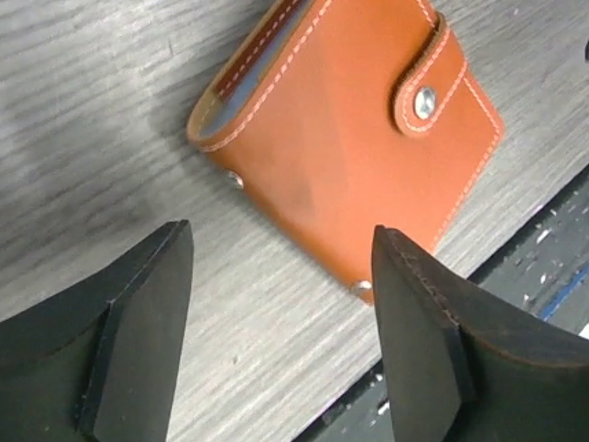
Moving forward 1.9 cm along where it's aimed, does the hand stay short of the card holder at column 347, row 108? Yes.
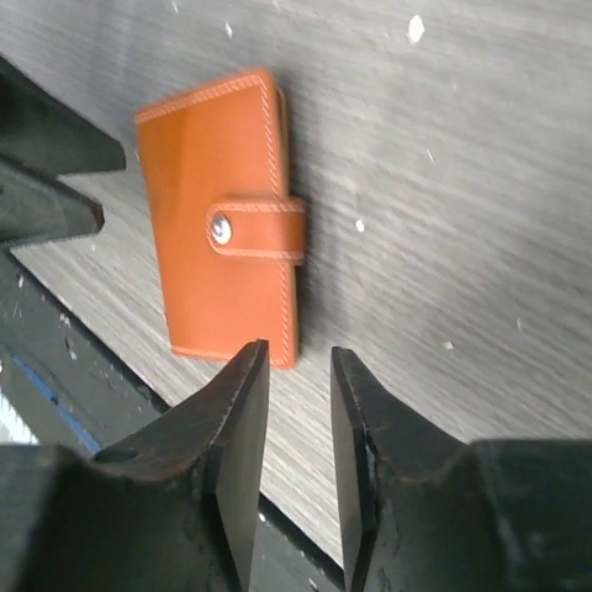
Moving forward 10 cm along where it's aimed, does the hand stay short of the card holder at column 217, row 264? No.
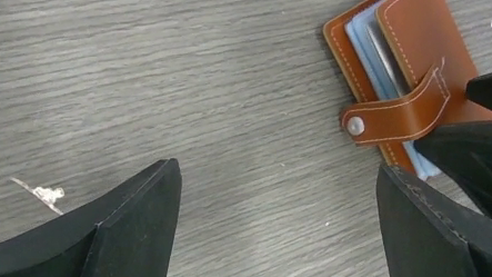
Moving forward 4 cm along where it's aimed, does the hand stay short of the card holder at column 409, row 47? Yes.
